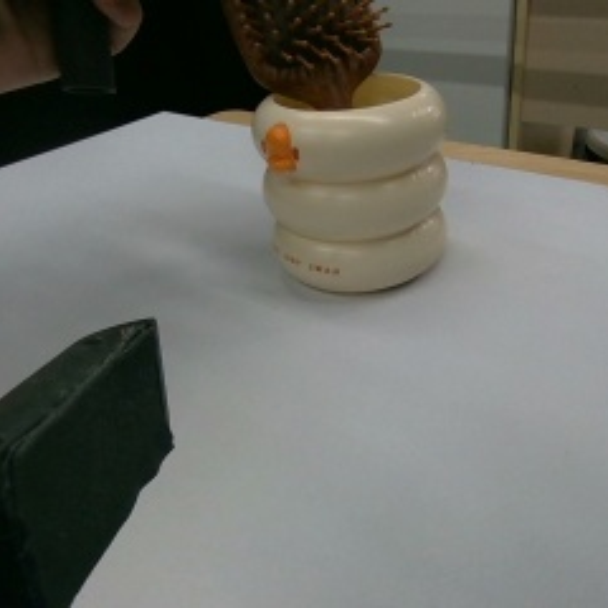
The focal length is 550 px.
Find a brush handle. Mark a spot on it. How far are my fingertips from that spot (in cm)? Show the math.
Where the fingertips would meet: pixel (414, 346), depth ~ 11.2 cm
Brush handle: pixel (79, 36), depth ~ 26.7 cm
Forward = object depth - fingertip depth = 26.7 - 11.2 = 15.5 cm
Right of the fingertips ~ -15.1 cm
Down from the fingertips ~ -14.0 cm
Total distance = sqrt(forward**2 + right**2 + down**2) = sqrt(15.5**2 + (-15.1)**2 + (-14.0)**2) = 25.8 cm
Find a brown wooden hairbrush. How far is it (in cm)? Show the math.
Position in the image: (307, 41)
Opposite edges: (241, 54), (381, 54)
Size in the image = 381 - 241 = 140 px
True size ~ 7.6 cm
Depth = focal length * true size / size in the image = 550 * 7.6 / 140 = 29.9 cm
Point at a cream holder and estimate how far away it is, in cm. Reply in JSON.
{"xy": [355, 173], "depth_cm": 26.4}
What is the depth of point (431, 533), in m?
0.19
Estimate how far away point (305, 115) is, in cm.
25.9
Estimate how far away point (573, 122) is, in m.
1.42
